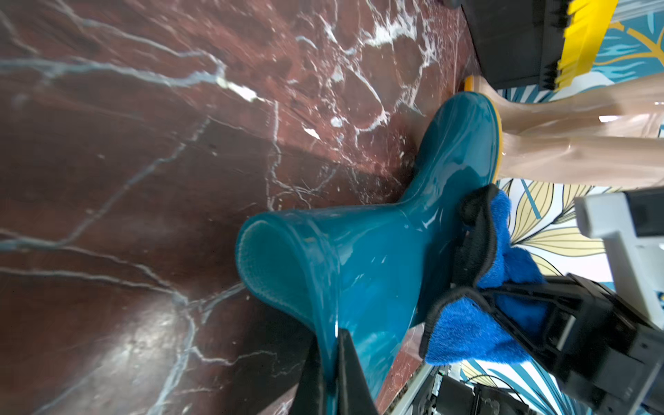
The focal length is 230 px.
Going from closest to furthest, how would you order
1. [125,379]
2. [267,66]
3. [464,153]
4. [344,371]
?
1. [344,371]
2. [125,379]
3. [267,66]
4. [464,153]

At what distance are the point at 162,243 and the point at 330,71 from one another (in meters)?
0.14

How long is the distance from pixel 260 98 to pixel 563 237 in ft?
2.52

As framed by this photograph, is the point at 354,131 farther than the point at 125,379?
Yes

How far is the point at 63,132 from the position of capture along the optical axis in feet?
0.25

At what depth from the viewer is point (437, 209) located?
0.20 meters

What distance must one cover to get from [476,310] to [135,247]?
236 mm

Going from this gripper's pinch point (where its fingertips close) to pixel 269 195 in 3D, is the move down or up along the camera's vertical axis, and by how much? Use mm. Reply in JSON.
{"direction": "up", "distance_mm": 57}

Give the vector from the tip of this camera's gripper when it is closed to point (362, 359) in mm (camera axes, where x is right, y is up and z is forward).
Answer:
(18, -30, 34)

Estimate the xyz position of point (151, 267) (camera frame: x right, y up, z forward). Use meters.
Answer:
(-0.076, -0.024, 0.098)

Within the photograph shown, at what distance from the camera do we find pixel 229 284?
0.12 meters

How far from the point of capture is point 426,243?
194 millimetres

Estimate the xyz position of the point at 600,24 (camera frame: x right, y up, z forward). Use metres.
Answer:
(0.422, 0.267, 0.363)

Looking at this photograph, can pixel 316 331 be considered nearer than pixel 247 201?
Yes

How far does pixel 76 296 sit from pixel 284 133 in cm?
11.2

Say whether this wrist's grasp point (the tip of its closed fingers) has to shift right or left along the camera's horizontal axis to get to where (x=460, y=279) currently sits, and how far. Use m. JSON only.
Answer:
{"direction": "right", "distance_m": 0.114}

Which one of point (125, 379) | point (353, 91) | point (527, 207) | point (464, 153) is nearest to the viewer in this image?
point (125, 379)

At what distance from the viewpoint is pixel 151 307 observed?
99 mm

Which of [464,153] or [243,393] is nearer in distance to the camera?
[243,393]

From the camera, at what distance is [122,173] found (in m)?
0.09

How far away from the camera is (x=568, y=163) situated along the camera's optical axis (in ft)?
1.15

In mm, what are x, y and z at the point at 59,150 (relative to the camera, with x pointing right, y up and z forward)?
(-89, 17, 76)

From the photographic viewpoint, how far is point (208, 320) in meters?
0.12

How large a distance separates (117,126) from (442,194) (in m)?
0.22

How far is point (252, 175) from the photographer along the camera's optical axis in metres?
0.13

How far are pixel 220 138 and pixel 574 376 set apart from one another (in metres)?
0.27

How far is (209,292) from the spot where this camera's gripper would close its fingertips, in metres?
0.07
